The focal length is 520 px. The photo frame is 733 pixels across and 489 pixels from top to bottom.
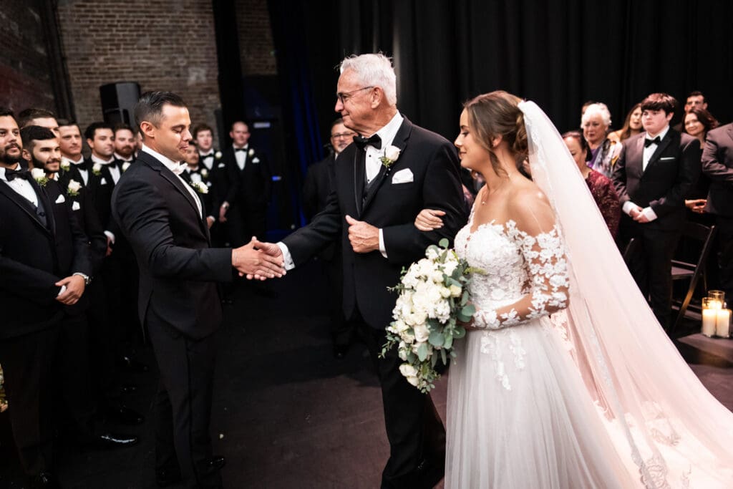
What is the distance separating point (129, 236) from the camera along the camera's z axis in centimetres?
214

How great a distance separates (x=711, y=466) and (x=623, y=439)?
1.46ft

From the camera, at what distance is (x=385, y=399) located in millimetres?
2250

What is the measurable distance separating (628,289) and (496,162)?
0.75 metres

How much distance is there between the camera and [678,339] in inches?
158

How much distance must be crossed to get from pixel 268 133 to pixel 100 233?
7.12 metres

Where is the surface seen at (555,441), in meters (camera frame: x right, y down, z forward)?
(0.66, 0.69, 1.80)

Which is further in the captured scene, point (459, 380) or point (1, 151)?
point (1, 151)

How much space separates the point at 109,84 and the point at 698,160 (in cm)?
728

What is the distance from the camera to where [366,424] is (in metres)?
3.12

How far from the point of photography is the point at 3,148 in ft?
8.19

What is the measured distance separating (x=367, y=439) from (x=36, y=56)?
7260 millimetres

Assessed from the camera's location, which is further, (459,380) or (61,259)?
(61,259)

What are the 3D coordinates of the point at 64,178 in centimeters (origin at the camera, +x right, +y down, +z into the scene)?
(-207, -45, 354)

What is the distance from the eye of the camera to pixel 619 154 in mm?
4422

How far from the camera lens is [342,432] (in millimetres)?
3061

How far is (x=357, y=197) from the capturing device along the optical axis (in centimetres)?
222

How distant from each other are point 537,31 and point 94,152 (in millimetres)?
4688

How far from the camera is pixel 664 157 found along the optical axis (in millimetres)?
4031

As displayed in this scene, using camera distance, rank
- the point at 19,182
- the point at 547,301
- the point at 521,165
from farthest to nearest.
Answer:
the point at 19,182, the point at 521,165, the point at 547,301

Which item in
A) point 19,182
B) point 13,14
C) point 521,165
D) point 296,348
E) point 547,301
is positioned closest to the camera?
point 547,301

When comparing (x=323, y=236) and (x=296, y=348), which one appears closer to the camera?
(x=323, y=236)

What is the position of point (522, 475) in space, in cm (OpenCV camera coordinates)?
(54, 79, 178)
